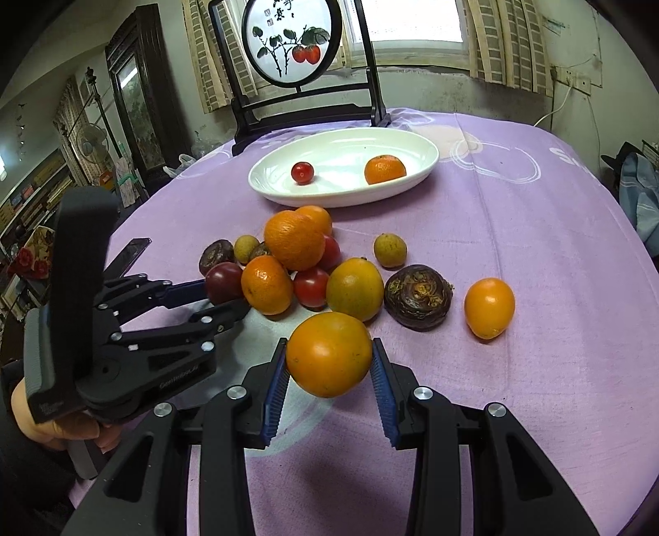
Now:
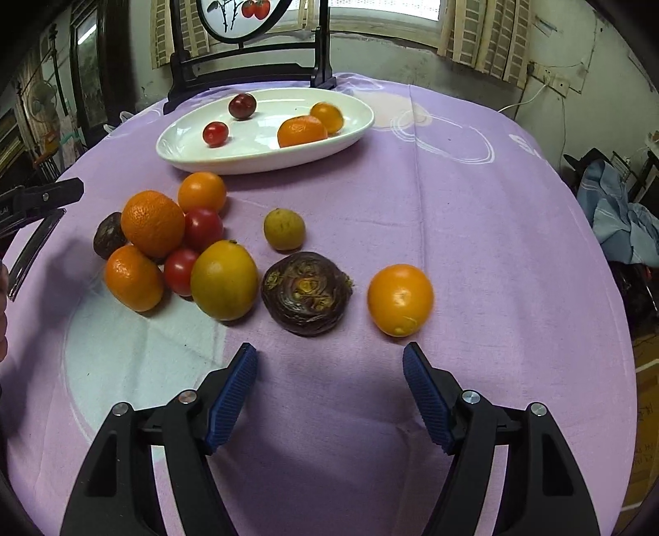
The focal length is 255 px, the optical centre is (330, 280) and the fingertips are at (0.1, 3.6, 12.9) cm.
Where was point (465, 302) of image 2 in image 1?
[534, 298]
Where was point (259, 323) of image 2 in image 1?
[382, 323]
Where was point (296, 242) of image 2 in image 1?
[401, 260]
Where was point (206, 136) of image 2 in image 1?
[296, 175]
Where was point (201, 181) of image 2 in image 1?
[309, 213]
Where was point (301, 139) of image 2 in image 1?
[387, 176]
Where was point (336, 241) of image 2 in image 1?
[430, 258]
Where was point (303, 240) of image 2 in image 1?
[405, 259]
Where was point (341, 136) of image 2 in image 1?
[418, 172]
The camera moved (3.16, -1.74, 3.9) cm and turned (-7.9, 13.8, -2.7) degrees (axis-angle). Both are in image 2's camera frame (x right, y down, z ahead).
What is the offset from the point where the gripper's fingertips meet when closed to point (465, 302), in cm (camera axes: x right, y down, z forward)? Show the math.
In image 1: (534, 298)
Lens distortion: too large to triangulate
Depth ≈ 14.5 cm
Right of the camera ≈ 8.6 cm
Down from the camera ≈ 1.3 cm
Offset = (right, down, depth) − fingertips = (8.6, 1.3, 14.5) − (0.1, 3.6, 12.9) = (8.5, -2.3, 1.6) cm
Is that point where the fingertips would close? no
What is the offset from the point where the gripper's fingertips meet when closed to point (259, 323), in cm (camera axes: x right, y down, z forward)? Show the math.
In image 1: (382, 323)
Lens distortion: too large to triangulate
Depth ≈ 13.6 cm
Right of the camera ≈ -4.0 cm
Down from the camera ≈ 2.3 cm
Offset = (right, down, depth) − fingertips = (-4.0, 2.3, 13.6) − (0.1, 3.6, 12.9) = (-4.1, -1.3, 0.7) cm
Is that point where the fingertips would close? maybe
